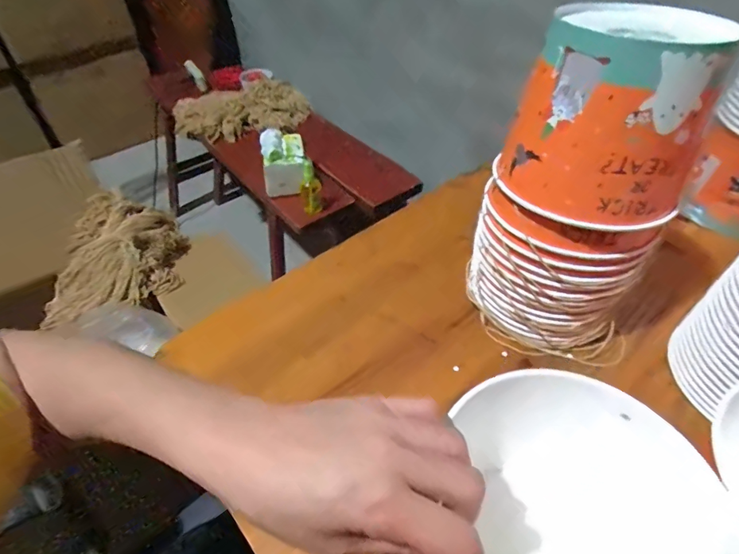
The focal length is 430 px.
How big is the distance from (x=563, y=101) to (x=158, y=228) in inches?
34.87

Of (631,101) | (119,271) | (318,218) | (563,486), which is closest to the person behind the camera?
(631,101)

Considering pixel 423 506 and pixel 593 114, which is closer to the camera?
pixel 423 506

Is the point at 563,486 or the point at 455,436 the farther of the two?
the point at 563,486

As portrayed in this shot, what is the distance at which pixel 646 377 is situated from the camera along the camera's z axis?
45.0cm

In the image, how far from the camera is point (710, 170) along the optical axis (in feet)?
1.902

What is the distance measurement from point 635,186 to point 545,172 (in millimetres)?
68

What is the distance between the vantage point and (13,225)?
869 mm

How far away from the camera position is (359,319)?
506 millimetres

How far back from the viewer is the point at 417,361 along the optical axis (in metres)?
0.473

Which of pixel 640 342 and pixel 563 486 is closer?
pixel 563 486

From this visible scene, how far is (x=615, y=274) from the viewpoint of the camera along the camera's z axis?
40.2cm

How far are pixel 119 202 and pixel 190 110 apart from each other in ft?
1.434

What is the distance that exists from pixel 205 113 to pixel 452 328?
1.114 meters

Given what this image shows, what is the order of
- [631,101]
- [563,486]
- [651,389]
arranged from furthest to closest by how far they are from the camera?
1. [651,389]
2. [563,486]
3. [631,101]

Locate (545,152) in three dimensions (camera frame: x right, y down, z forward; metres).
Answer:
(0.144, -0.102, 0.352)

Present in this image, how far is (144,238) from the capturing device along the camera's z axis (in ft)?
3.044

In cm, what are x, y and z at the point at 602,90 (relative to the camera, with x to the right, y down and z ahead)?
(16.7, -13.4, 30.8)

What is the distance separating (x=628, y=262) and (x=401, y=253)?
0.259 meters

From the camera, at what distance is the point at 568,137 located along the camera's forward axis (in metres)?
0.329

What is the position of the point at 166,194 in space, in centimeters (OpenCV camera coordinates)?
(-83.8, -34.2, 177.0)

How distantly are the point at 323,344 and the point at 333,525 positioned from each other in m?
0.306

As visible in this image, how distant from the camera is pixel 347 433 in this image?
212 millimetres
